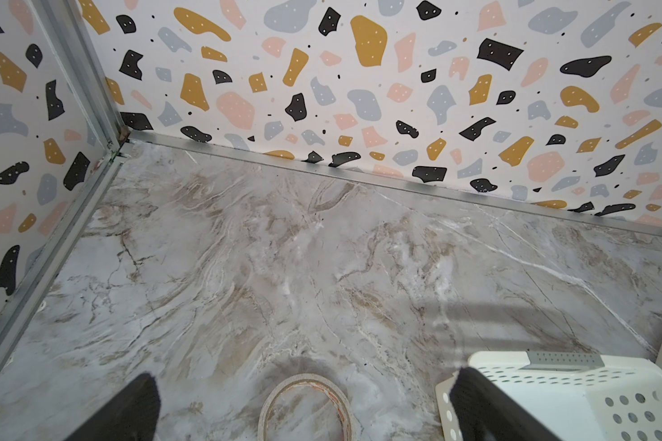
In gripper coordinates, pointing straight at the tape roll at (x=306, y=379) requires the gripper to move down.
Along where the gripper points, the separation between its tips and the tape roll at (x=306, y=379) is 0.141 m.
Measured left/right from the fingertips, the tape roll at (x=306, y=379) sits 0.004 m right.
